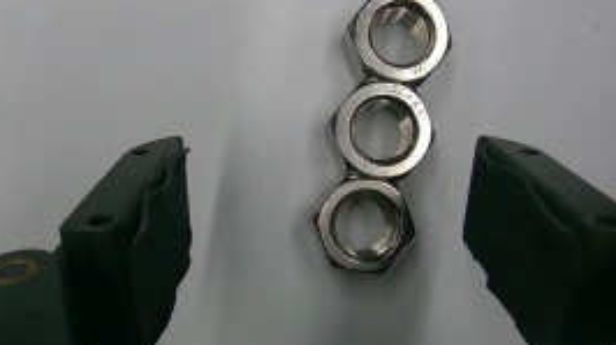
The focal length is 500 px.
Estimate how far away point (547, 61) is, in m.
0.122
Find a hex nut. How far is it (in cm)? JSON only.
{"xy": [387, 96], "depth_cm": 11.3}
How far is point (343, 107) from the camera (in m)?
0.113
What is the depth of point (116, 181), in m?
0.079
